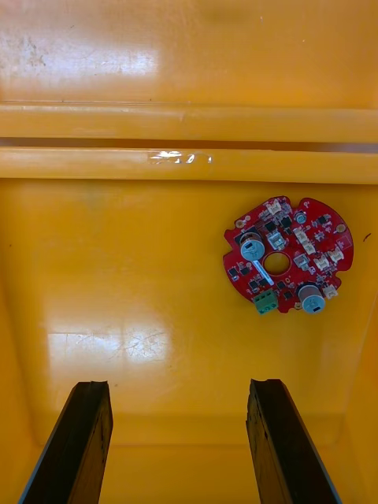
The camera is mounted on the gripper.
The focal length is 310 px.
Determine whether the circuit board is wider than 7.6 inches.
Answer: No
